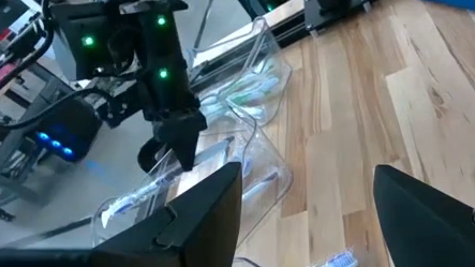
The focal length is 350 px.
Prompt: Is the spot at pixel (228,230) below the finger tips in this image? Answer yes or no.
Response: Yes.

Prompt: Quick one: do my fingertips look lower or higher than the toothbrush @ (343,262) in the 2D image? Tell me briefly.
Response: In the 2D image, the fingertips appear higher than the toothbrush @ (343,262).

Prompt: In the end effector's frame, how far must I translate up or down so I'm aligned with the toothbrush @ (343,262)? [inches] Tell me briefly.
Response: The gripper should go 7.9 in down.

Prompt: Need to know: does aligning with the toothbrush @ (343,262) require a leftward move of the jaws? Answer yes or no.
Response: No.

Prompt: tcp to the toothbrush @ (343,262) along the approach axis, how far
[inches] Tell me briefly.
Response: About 7.6 in along the axis.

